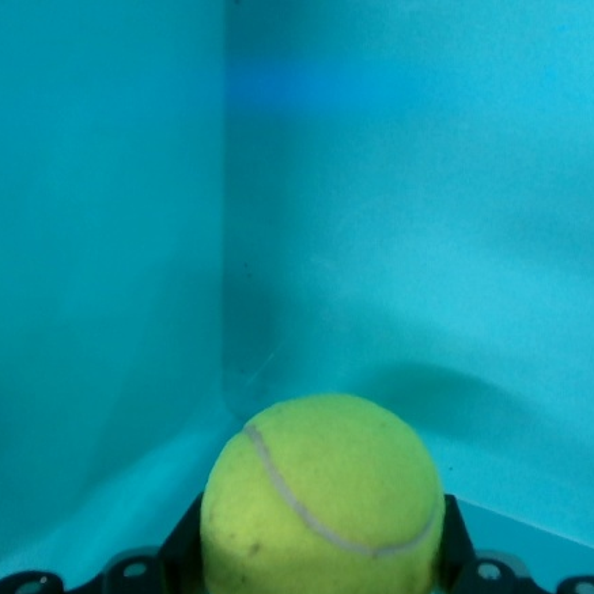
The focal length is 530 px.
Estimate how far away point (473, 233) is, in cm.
15.0
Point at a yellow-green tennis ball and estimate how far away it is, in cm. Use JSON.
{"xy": [324, 502], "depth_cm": 11.2}
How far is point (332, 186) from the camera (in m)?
0.16
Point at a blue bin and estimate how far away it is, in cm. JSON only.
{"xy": [490, 218], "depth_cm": 14.6}
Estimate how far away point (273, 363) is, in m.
0.20
